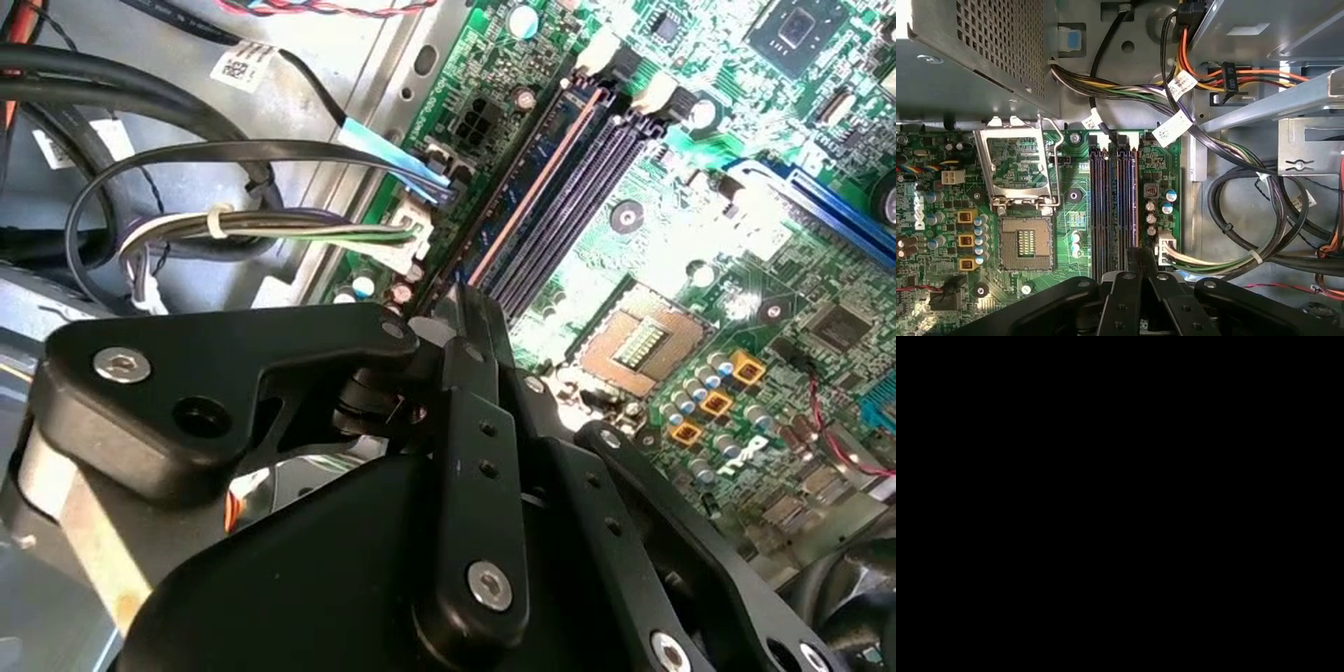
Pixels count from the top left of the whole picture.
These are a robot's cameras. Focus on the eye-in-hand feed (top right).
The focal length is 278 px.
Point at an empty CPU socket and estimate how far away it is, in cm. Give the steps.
Position in the image: (1025, 241)
Opposite edges: (1001, 243), (1051, 243)
Size in pixels = 1051 - 1001 = 50 px
True size ≈ 3.9 cm
Depth = focal length × true size / size in pixels = 278 × 3.9 / 50 = 21.7 cm
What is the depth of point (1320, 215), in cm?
21.4
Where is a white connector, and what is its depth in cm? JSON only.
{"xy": [1165, 248], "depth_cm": 18.6}
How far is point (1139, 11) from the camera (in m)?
0.21
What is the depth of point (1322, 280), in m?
0.21
